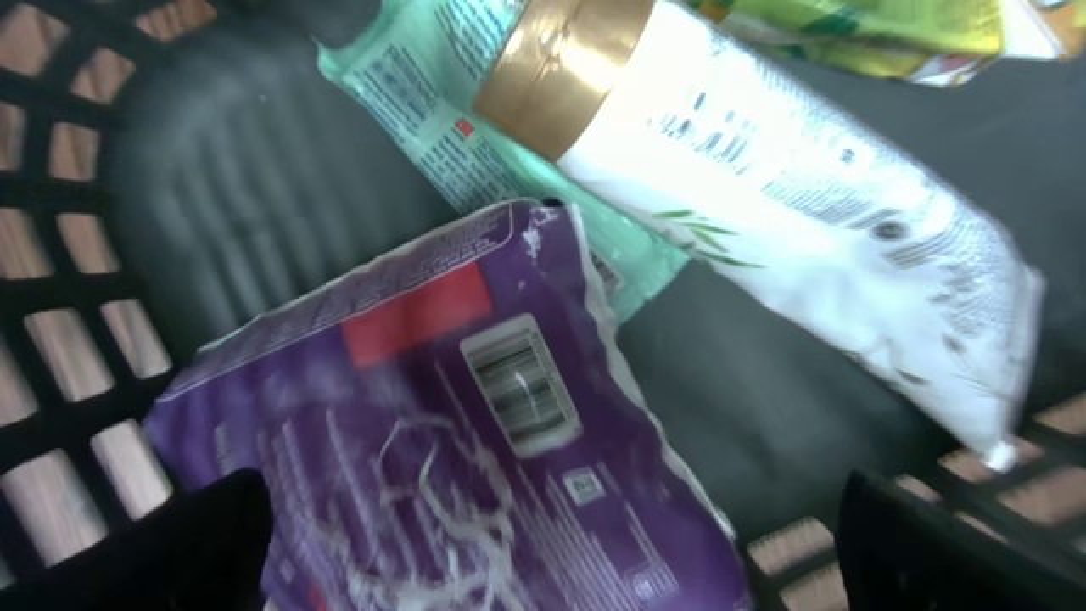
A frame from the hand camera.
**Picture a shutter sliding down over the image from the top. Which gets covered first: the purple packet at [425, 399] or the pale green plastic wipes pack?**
the pale green plastic wipes pack

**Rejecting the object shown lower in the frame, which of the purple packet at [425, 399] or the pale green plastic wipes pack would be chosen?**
the pale green plastic wipes pack

